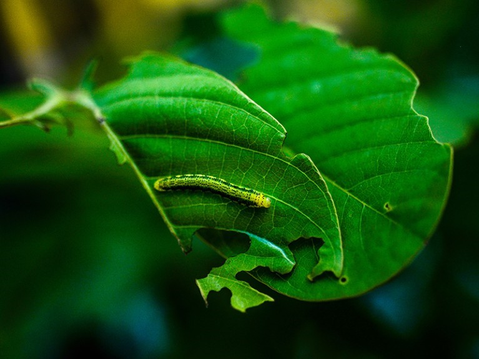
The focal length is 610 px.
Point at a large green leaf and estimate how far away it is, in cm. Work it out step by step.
Position in the image: (348, 148)
Endpoints: (296, 24), (396, 271)
Size in the image = √((396 - 296)² + (271 - 24)²) = 266 px
True size ≈ 6.0 cm
Depth = focal length × true size / size in the image = 610 × 6.0 / 266 = 13.8 cm
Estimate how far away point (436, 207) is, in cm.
12.6
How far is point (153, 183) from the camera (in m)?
0.138
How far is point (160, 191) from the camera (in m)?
0.136
